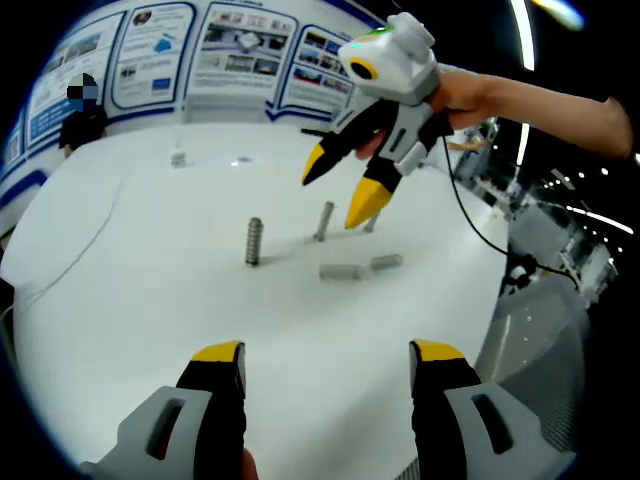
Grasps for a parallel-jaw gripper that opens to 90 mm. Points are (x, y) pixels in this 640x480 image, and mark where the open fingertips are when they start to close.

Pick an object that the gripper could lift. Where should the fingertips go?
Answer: [[239, 234], [269, 255]]

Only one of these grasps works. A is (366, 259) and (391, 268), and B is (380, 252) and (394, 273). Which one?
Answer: B

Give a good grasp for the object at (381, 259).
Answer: [[379, 254], [392, 271]]

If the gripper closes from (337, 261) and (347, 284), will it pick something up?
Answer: Yes

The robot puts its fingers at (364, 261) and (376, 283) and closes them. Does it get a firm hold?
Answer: No

